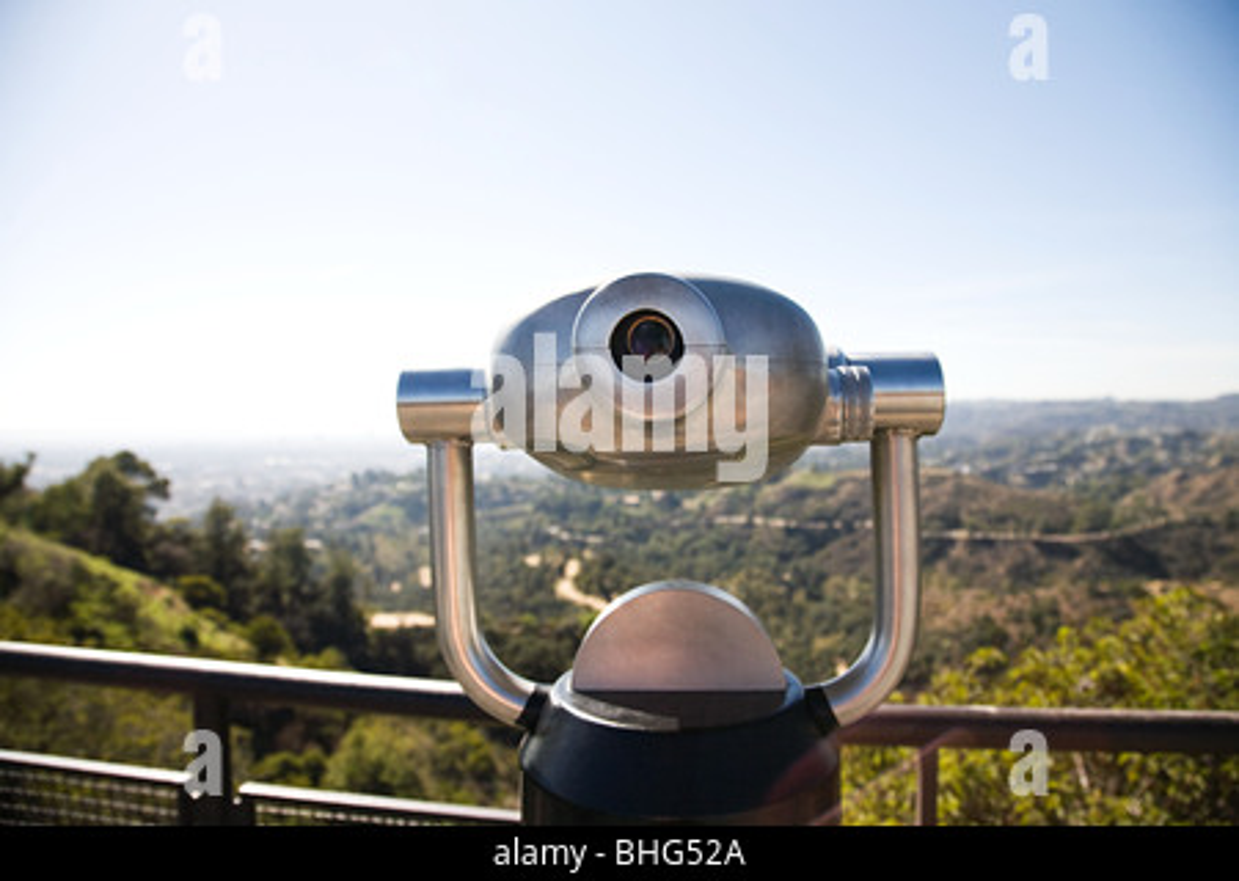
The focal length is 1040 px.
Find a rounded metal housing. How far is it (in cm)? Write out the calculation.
Location: (662, 395)
Endpoints: (491, 392), (824, 378)
Apparent size = √((824 − 491)² + (392 − 378)²) = 333 px
Physical size ≈ 27.4 cm
Depth = focal length × physical size ÷ apparent size = 1040 × 27.4 ÷ 333 = 85.6 cm
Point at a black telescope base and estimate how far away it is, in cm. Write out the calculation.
Location: (678, 763)
Endpoints: (521, 763), (838, 761)
Apparent size = √((838 − 521)² + (763 − 761)²) = 317 px
Physical size ≈ 27.6 cm
Depth = focal length × physical size ÷ apparent size = 1040 × 27.6 ÷ 317 = 90.5 cm
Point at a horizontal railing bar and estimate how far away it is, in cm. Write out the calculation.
Location: (375, 805)
Endpoints: (238, 791), (519, 819)
Apparent size = √((519 − 238)² + (819 − 791)²) = 282 px
Physical size ≈ 46.8 cm
Depth = focal length × physical size ÷ apparent size = 1040 × 46.8 ÷ 282 = 172.6 cm
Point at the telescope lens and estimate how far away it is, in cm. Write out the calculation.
Location: (645, 337)
Endpoints: (612, 340), (681, 337)
Apparent size = √((681 − 612)² + (340 − 337)²) = 69 px
Physical size ≈ 5.6 cm
Depth = focal length × physical size ÷ apparent size = 1040 × 5.6 ÷ 69 = 84.4 cm
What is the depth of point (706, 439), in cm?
84.4
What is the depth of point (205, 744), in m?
1.66
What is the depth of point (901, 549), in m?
1.04
